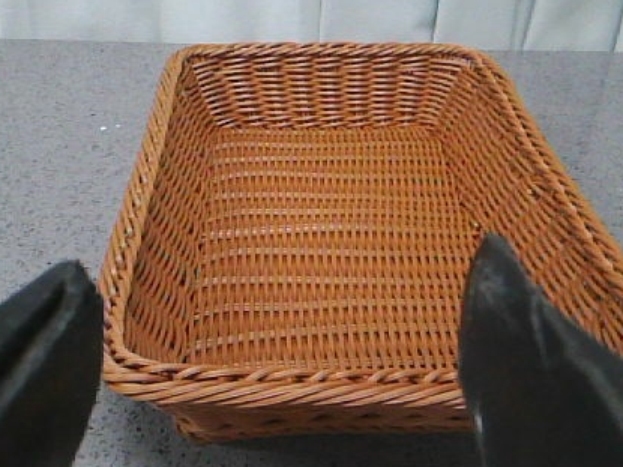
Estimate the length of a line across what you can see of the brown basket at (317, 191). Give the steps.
Real span ~ 24.3 cm
Edges: (110, 246), (603, 228)
Span in pixels = sqrt((603 - 110)**2 + (246 - 228)**2) = 493 px
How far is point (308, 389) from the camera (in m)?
0.276
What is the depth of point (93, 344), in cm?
10.6
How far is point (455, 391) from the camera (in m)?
0.278
